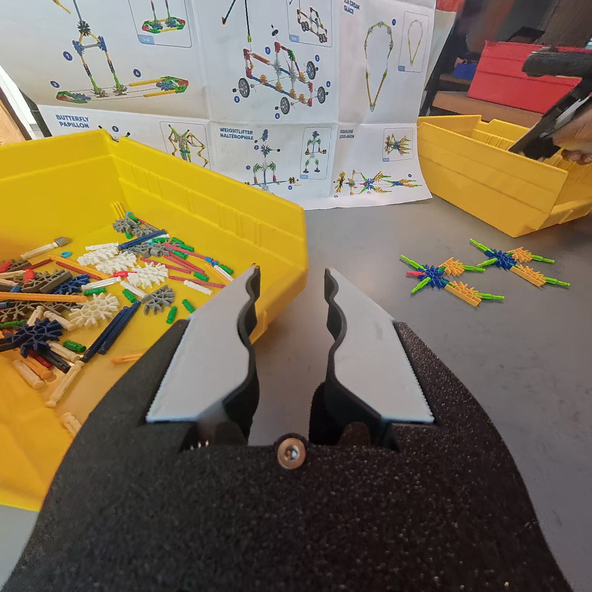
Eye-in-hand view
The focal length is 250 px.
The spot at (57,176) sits 26.6cm from the camera.
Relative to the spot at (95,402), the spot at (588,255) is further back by 19.4cm.
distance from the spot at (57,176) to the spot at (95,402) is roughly 25.0cm
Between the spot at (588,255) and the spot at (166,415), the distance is 57.1cm.
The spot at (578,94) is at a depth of 35.2cm.
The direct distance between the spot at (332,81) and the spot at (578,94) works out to 35.0cm.
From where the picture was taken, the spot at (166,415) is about 6.3cm away.
